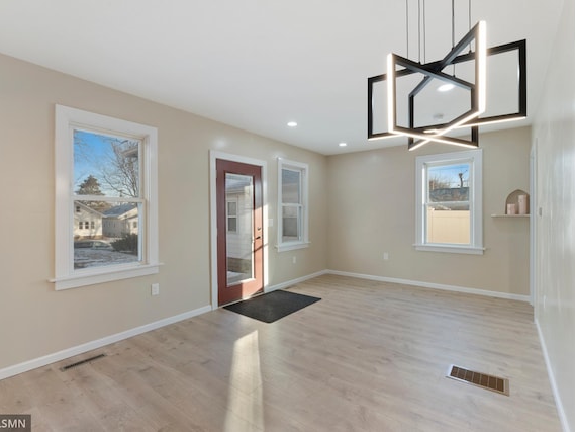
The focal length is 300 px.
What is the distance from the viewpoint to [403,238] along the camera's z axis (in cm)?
549

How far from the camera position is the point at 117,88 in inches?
122

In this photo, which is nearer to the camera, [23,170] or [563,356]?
[563,356]

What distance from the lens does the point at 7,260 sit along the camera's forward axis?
244cm

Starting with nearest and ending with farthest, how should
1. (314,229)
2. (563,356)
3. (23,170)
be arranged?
(563,356), (23,170), (314,229)

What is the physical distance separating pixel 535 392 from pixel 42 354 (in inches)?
158

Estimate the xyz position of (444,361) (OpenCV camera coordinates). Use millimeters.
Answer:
(1410, 1308, 2662)

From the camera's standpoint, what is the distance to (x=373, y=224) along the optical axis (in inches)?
231

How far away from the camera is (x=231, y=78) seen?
111 inches

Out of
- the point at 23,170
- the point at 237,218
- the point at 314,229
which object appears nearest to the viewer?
the point at 23,170

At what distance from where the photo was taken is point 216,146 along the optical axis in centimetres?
415

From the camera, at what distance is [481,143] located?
4.66 m

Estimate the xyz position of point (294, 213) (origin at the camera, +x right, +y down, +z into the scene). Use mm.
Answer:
(143, -41, 5863)

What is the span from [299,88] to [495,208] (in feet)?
12.0

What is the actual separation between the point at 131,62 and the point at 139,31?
51cm

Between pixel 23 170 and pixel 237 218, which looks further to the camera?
pixel 237 218

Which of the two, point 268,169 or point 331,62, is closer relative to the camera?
point 331,62

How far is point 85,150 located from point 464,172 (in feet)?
17.6

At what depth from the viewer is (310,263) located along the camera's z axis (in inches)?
238

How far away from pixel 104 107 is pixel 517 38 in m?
3.66

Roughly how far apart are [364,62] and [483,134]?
3.28 meters

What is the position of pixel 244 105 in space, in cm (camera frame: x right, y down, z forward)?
(-51, -131, 353)

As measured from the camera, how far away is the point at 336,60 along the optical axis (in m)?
2.50
